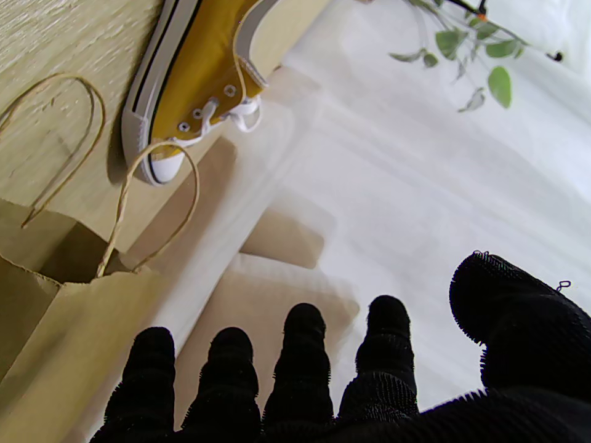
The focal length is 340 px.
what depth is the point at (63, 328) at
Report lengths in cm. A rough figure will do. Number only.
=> 16
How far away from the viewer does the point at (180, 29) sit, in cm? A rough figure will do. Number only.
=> 26
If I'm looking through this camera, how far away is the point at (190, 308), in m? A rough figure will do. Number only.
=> 0.51
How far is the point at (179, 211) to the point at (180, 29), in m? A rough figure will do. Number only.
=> 0.32
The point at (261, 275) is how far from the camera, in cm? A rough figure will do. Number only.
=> 56
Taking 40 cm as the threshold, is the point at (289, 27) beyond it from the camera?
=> Yes.
